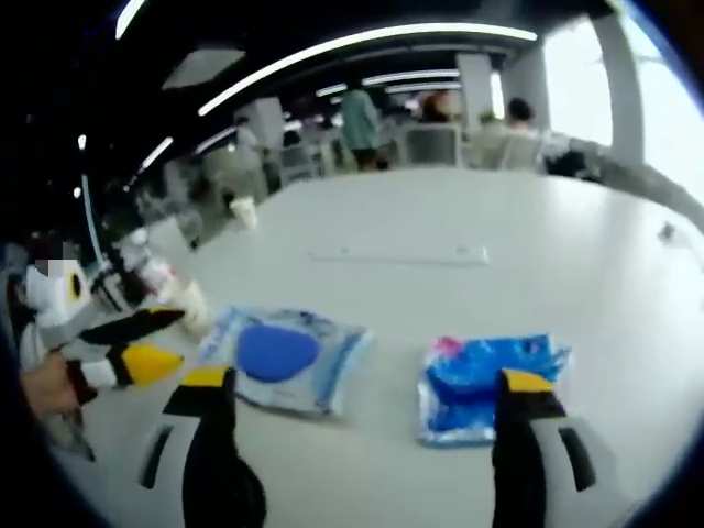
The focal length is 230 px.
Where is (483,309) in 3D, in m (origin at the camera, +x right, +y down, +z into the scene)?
(0.142, 0.048, 0.243)

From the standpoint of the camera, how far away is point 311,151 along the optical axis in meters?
2.879

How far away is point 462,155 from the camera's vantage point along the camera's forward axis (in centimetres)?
141.0

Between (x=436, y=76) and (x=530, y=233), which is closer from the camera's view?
(x=530, y=233)

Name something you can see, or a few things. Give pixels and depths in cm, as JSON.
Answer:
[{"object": "crumpled blue-and-white packet", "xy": [484, 385], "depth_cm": 14.9}, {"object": "red-and-white label", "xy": [165, 279], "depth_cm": 27.7}, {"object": "thin white strip", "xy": [396, 255], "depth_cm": 36.4}, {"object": "white table", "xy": [462, 209], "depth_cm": 46.9}]

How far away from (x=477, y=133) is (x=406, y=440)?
1.742 metres

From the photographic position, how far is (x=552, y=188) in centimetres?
51.7

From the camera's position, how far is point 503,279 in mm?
273

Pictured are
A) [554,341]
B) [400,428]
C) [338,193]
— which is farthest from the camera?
[338,193]

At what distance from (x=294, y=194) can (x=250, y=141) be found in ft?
8.636

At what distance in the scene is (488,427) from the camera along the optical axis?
133 mm

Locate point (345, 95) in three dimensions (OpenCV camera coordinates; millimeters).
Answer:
(-167, -1908, 2051)

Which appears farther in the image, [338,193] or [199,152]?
[199,152]

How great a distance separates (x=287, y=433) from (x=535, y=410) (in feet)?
0.641

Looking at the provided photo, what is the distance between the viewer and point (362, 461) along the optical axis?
0.139 meters

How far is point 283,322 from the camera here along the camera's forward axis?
0.904 ft

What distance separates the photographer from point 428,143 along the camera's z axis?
137.5 centimetres

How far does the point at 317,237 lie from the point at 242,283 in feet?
0.588
